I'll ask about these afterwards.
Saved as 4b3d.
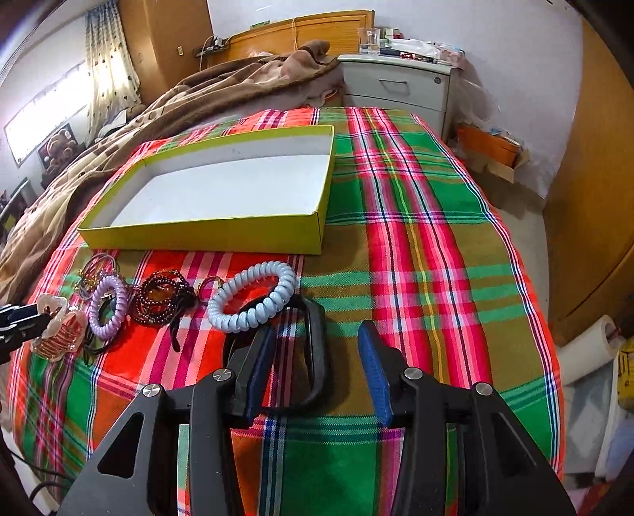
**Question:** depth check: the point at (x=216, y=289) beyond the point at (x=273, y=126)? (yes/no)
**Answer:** no

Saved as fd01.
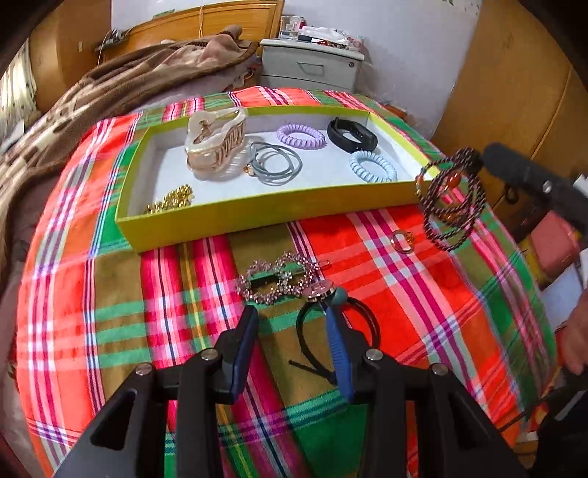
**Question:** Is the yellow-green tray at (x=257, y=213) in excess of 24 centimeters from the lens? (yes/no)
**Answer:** no

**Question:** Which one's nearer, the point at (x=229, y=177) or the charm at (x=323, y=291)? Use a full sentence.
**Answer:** Comparing the point at (x=229, y=177) and the charm at (x=323, y=291), the smaller distance from the camera belongs to the charm at (x=323, y=291).

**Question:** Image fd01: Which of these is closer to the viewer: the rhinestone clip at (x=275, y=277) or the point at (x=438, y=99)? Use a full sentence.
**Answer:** Measured from the camera, the closer of the rhinestone clip at (x=275, y=277) and the point at (x=438, y=99) is the rhinestone clip at (x=275, y=277).

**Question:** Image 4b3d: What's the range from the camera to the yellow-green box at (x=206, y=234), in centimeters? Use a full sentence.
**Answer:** Measured from the camera, the yellow-green box at (x=206, y=234) is 15.7 centimeters away.

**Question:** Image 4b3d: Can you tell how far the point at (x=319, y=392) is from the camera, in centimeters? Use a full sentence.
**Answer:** The scene depth at the point at (x=319, y=392) is 9.7 centimeters.

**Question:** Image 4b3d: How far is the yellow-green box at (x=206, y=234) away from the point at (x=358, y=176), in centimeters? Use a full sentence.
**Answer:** The vector from the yellow-green box at (x=206, y=234) to the point at (x=358, y=176) has a length of 14.0 centimeters.

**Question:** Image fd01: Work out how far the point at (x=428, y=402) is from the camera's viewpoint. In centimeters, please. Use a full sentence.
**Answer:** Along the camera's viewing axis, the point at (x=428, y=402) is 5.5 centimeters out.

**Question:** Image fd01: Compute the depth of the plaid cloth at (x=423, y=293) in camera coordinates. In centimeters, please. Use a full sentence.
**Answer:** From the lens, the plaid cloth at (x=423, y=293) is about 14.4 centimeters away.

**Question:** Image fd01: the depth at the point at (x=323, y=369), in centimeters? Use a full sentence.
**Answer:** In camera coordinates, the point at (x=323, y=369) has a depth of 11.1 centimeters.

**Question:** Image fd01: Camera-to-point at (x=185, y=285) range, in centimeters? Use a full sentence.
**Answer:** The estimated depth of the point at (x=185, y=285) from the camera is 13.0 centimeters.

